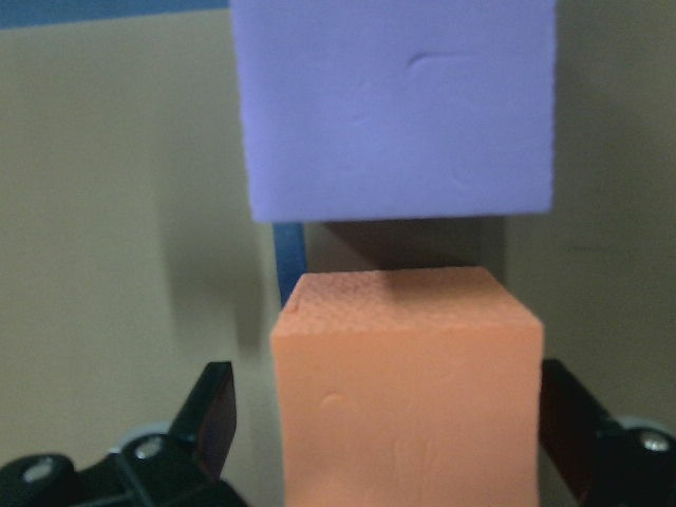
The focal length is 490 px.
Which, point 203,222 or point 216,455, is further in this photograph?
point 203,222

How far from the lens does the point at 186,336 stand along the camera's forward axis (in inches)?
6.77

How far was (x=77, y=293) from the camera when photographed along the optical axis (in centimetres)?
17.2

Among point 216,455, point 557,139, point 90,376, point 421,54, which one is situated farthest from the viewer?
point 90,376

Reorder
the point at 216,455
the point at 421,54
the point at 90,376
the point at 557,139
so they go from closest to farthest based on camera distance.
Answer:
the point at 421,54 → the point at 216,455 → the point at 557,139 → the point at 90,376

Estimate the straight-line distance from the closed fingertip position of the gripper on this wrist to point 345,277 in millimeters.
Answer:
33

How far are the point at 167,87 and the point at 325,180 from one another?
88 mm

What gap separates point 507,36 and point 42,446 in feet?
0.669

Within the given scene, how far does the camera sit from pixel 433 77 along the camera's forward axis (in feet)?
0.307

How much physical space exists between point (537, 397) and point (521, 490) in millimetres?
22

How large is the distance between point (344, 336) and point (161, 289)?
8.8 centimetres

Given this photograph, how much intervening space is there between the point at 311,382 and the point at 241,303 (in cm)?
6.6

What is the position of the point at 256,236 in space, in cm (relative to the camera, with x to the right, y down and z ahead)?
(-3.0, -0.5, 16.4)

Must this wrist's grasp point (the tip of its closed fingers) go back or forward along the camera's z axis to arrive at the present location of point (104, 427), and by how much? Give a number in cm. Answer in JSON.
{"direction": "forward", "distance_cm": 2.1}

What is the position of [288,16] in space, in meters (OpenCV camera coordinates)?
(-0.011, -0.044, 0.093)

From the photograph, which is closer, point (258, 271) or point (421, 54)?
point (421, 54)

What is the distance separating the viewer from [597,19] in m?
0.147

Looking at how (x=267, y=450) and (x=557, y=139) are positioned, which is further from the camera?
(x=267, y=450)

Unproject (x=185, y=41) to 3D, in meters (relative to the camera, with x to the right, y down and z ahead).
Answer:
(-0.051, -0.066, 0.155)

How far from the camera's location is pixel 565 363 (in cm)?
16.6

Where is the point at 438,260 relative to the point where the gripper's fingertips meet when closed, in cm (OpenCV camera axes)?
(1.9, -3.6, 0.3)

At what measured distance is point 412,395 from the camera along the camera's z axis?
0.109m

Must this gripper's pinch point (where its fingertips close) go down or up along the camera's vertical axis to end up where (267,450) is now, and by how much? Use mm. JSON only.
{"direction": "down", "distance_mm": 33}

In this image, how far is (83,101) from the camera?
0.160 meters

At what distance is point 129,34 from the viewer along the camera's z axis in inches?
6.11

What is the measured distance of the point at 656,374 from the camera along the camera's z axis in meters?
0.165

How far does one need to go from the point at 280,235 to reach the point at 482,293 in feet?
0.224
